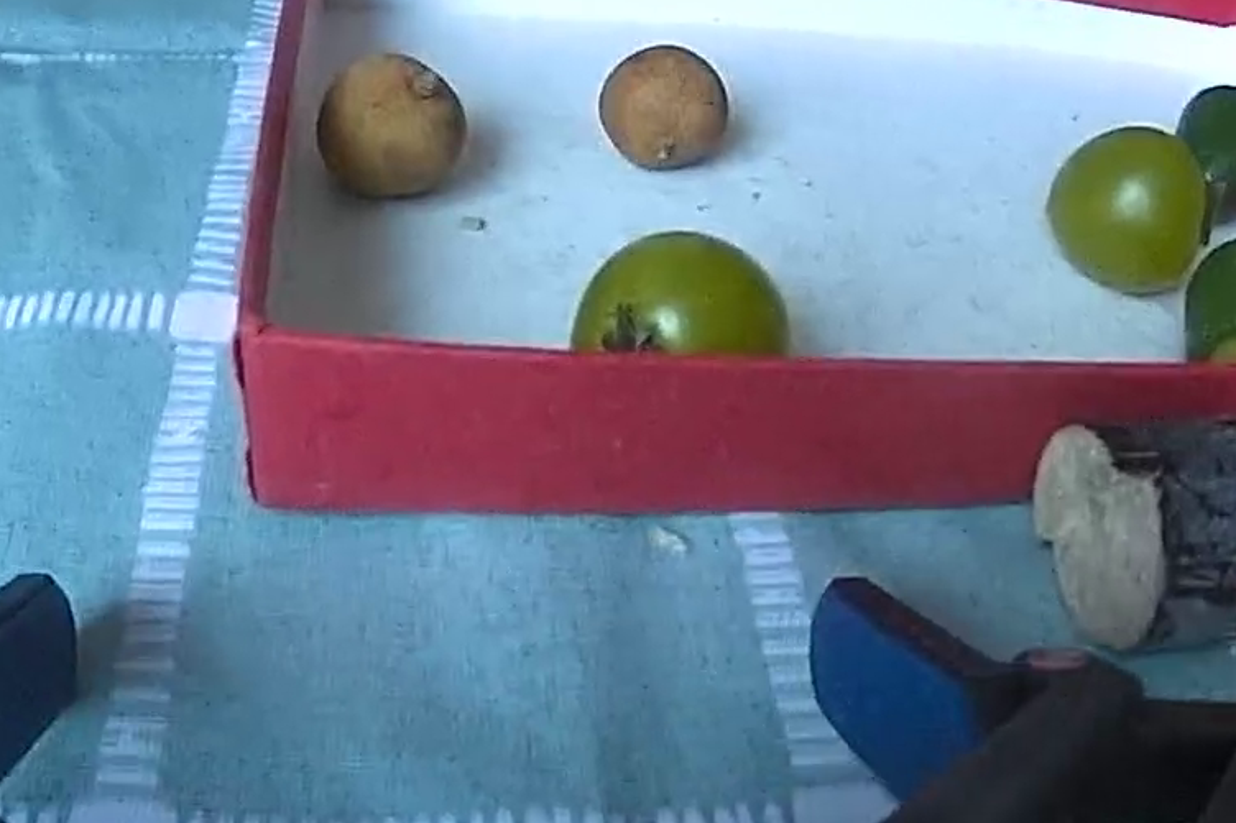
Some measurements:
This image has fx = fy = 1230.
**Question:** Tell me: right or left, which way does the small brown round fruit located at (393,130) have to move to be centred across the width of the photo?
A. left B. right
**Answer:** B. right

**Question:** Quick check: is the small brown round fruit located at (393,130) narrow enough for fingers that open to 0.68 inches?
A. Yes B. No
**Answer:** B. No

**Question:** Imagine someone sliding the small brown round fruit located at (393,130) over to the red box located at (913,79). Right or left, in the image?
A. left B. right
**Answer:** B. right

